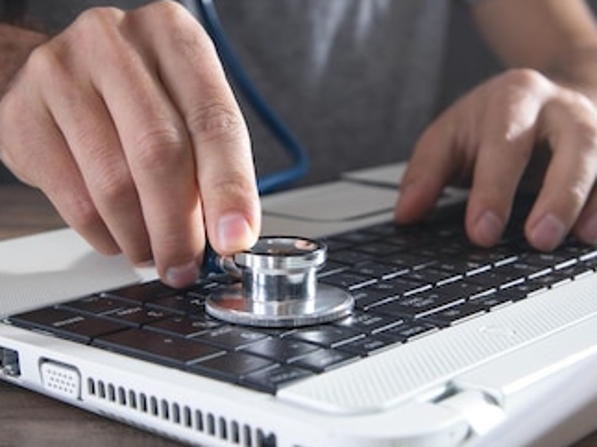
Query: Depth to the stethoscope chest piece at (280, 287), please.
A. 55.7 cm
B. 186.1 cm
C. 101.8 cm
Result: A
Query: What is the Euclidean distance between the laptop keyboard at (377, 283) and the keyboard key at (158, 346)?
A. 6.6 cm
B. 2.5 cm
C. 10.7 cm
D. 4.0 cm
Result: C
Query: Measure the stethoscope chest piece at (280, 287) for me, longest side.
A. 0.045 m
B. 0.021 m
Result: A
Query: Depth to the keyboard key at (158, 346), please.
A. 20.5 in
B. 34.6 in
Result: A
